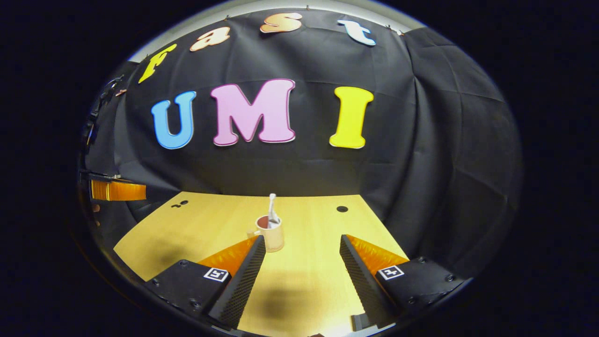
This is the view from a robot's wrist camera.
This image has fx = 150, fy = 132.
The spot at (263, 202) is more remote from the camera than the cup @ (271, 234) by 35.0 centimetres.
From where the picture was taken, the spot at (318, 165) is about 68.7 centimetres away.
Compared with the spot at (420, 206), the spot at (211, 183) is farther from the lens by 18.4 centimetres.
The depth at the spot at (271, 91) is 52.3 centimetres.
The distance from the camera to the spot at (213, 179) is 71.3 centimetres.
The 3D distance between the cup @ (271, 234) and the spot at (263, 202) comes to 36.5 centimetres.
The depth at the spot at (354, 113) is 56.8 centimetres.
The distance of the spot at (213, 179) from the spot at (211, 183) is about 3.6 centimetres.
